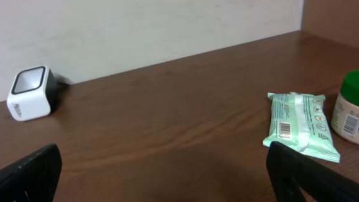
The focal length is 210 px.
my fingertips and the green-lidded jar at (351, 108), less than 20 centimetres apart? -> No
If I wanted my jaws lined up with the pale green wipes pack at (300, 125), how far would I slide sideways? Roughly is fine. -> Right by 20 centimetres
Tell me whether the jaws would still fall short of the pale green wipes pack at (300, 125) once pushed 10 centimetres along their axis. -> Yes
